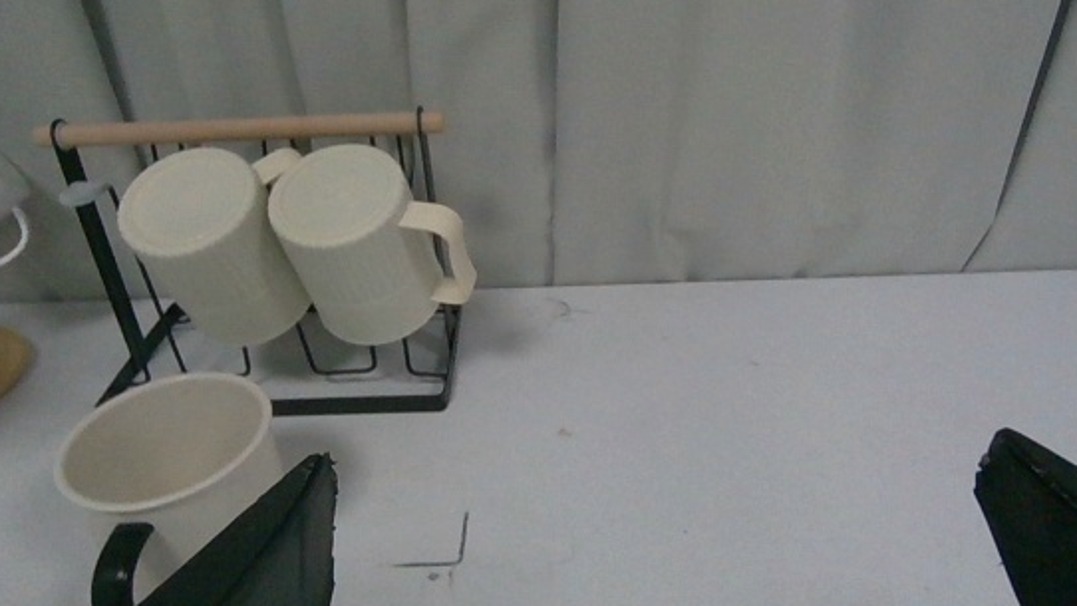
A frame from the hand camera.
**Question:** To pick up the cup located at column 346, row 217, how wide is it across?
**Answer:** approx. 8.2 centimetres

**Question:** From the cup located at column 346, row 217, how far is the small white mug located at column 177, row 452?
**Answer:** approx. 15.2 centimetres

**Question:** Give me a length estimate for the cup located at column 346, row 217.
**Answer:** approx. 11.6 centimetres

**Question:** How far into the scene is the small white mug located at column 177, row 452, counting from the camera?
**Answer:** approx. 41.2 centimetres

